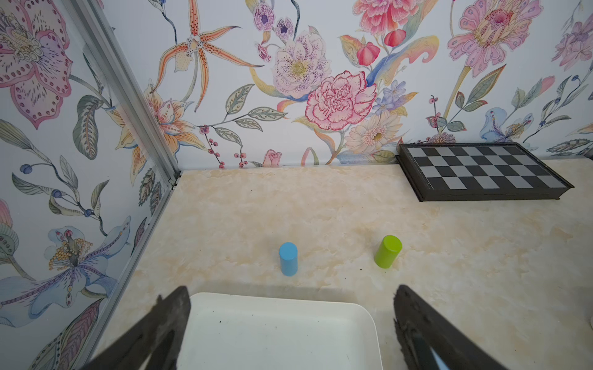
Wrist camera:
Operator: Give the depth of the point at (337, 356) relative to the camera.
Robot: 284 millimetres
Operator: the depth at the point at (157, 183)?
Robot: 540 millimetres
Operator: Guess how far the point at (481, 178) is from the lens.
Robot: 464 millimetres
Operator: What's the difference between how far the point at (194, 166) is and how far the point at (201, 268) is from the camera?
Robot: 213 millimetres
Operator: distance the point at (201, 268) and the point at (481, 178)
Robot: 613 millimetres
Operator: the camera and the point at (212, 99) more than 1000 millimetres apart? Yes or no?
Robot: No
